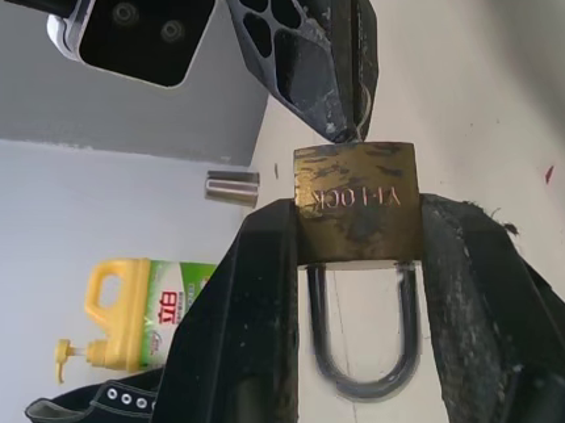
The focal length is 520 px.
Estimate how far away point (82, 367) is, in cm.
63.8
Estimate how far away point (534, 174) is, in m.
0.18
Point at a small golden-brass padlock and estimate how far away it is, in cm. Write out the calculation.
Position in the image: (358, 197)
Opposite edges: (355, 143), (360, 267)
Size in the image = sqrt((360 - 355)^2 + (267 - 143)^2) = 124 px
Physical size: about 2.3 cm
Depth = focal length * physical size / size in the image = 520 * 2.3 / 124 = 9.6 cm
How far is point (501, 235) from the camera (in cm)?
7.7
